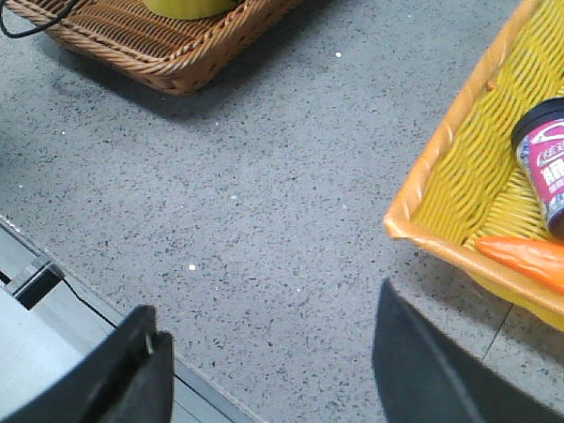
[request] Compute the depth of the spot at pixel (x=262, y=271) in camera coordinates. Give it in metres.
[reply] 0.346
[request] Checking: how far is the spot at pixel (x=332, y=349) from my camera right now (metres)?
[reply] 0.312
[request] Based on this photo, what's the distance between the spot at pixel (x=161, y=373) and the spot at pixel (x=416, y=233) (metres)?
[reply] 0.192
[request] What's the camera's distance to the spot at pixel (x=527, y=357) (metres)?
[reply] 0.303
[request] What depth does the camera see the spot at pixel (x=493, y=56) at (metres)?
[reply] 0.365
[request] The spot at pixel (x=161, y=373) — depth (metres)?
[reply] 0.105
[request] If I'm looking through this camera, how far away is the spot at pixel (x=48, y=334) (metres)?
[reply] 1.184
